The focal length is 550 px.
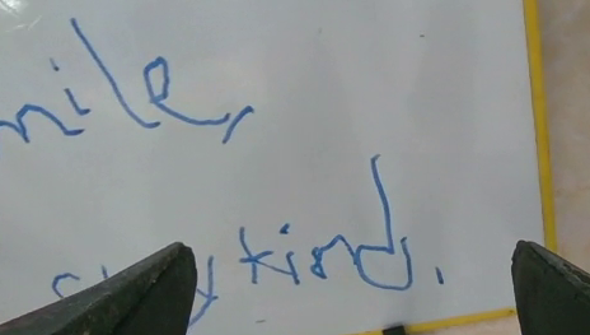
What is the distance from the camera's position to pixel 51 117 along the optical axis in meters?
0.282

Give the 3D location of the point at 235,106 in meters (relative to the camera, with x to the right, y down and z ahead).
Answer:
(-0.027, -0.029, 0.267)

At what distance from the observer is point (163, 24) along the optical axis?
9.96 inches

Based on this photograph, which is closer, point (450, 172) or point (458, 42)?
point (458, 42)

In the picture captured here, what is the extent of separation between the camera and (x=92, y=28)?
25.8 cm

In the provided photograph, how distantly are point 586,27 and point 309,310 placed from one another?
29.7 centimetres

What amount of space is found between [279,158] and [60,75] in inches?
4.23

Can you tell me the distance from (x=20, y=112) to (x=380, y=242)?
0.189 m

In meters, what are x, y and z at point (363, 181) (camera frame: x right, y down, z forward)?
(0.035, 0.007, 0.278)

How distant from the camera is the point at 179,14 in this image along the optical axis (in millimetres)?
250

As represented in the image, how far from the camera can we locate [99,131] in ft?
0.927

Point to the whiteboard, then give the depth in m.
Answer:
(211, 59), 0.258 m

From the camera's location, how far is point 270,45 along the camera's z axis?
25.1 cm

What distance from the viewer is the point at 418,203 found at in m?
0.280

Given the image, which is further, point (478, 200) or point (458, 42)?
point (478, 200)

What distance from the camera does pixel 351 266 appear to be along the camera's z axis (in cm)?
30.4

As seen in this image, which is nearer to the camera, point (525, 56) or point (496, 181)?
point (525, 56)
